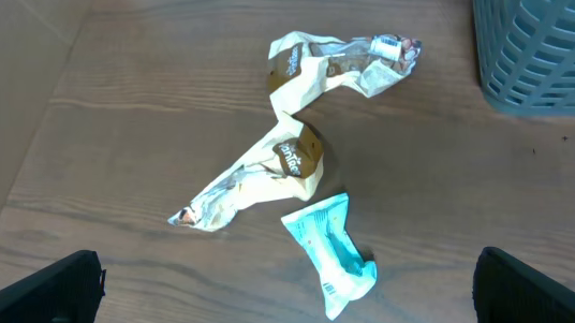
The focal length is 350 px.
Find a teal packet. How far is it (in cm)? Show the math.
Position in the image: (334, 255)
Opposite edges: (312, 204), (357, 299)
Apparent span = sqrt((357 - 312)**2 + (299 - 204)**2) = 105 px
Physical span ~ 11.5 cm
Distance = focal length * physical span / apparent span = 350 * 11.5 / 105 = 38.3 cm
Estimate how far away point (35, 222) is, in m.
0.55
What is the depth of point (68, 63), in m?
0.67
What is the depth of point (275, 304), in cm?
42.0
